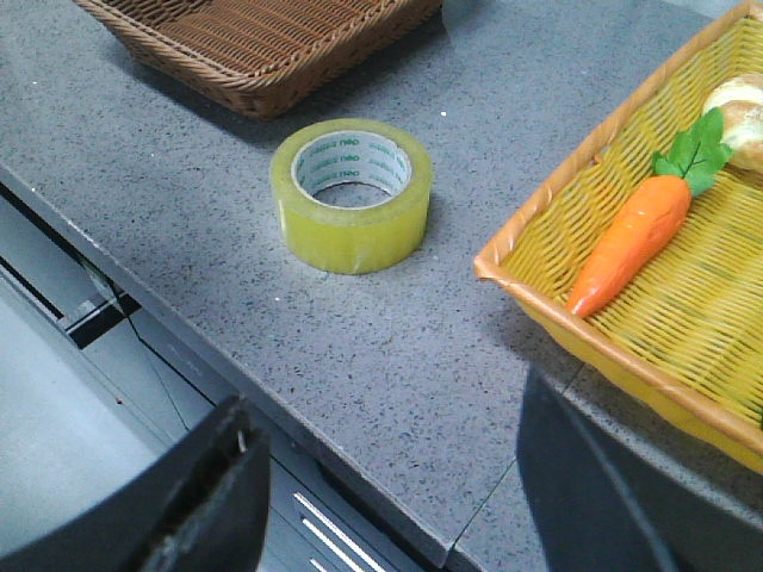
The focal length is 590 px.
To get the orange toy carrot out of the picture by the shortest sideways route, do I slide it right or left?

right

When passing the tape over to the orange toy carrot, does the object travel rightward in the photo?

yes

